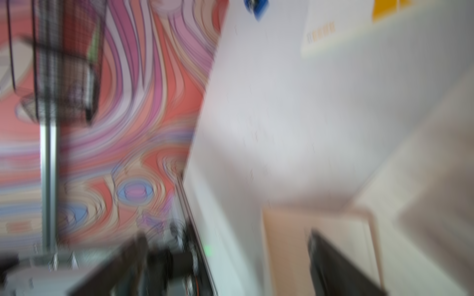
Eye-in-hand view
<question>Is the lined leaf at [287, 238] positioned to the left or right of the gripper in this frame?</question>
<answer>right</answer>
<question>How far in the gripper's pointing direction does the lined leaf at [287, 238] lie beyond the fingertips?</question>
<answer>8.0 cm</answer>
